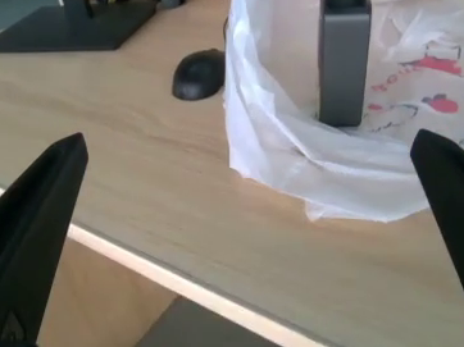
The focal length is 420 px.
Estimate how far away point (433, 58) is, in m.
0.444
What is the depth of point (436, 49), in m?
0.453
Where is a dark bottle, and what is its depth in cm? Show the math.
Position in the image: (345, 41)
Edge pixels: (320, 33), (369, 36)
Apparent size = √((369 − 320)² + (36 − 33)²) = 49 px
True size ≈ 3.7 cm
Distance from the camera = focal length × true size ÷ apparent size = 420 × 3.7 ÷ 49 = 31.7 cm
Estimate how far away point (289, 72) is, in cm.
44.1
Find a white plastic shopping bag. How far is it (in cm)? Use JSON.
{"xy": [454, 99], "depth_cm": 37.3}
